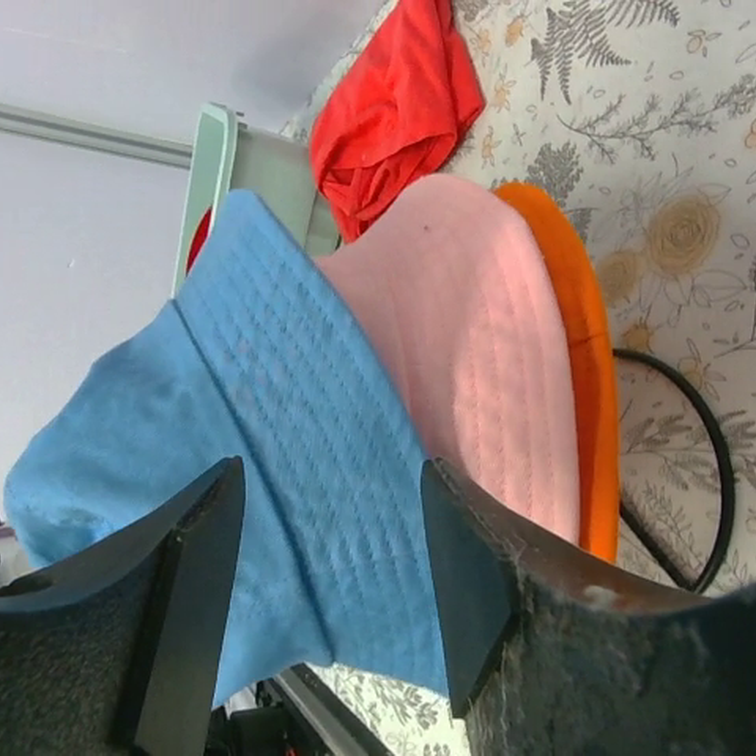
Would a rule saying the gripper must be to the right of the orange hat located at (574, 279), in the camera's view, be satisfied?
no
After turning this image 90 degrees to the left, is the orange hat located at (574, 279) in the top or bottom half?
top
If the image is turned a quarter turn counterclockwise, does the blue hat located at (255, 369) end up lower or higher than the pink hat located at (444, 282)?
lower
To wedge a folded napkin into the gap between the blue hat located at (255, 369) and the pink hat located at (444, 282), which side of the blue hat located at (255, 369) should it go against, from the camera's view: right or left?
right
